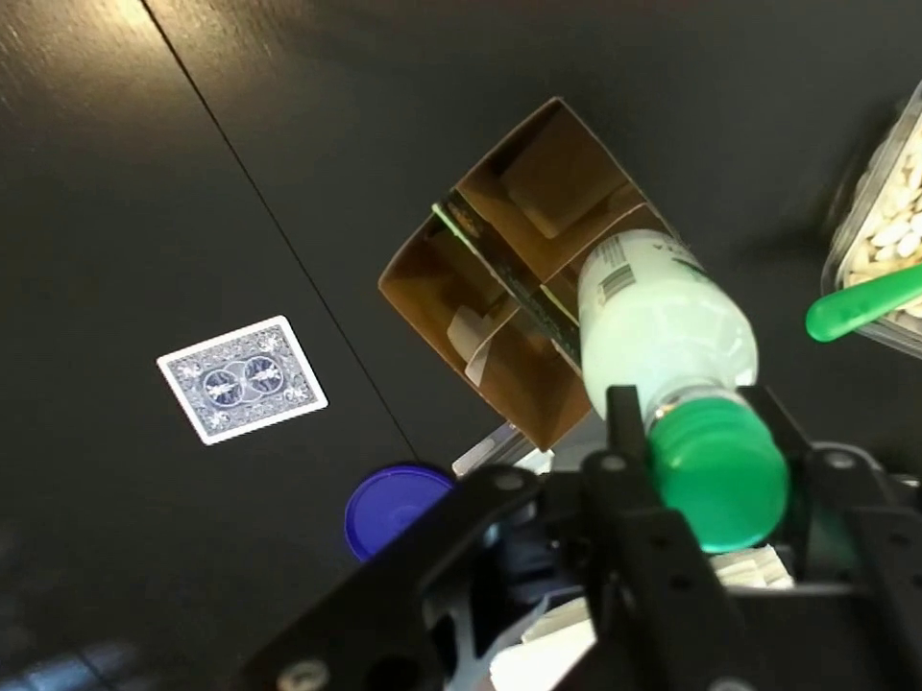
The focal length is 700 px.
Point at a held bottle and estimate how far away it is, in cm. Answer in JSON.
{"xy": [667, 317], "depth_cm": 19.7}
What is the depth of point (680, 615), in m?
0.08
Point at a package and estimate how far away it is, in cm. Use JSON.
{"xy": [561, 174], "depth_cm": 39.8}
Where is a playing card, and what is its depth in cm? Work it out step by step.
Position in the image: (242, 379)
Opposite edges: (225, 334), (258, 428)
Apparent size = √((258 − 225)² + (428 − 334)²) = 100 px
Real size ≈ 6.5 cm
Distance = focal length × real size ÷ apparent size = 700 × 6.5 ÷ 100 = 45.5 cm
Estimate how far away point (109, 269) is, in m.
0.43
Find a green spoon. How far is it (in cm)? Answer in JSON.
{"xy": [916, 283], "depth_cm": 34.8}
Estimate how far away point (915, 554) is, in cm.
9.4
